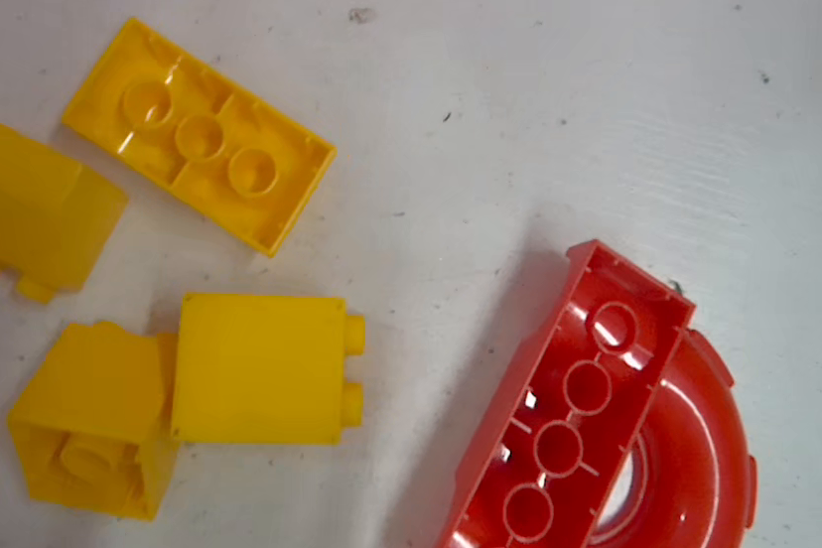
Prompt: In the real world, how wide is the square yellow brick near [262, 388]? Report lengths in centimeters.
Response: 3.8 cm

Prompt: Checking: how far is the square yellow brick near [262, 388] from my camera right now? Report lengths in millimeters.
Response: 153 mm

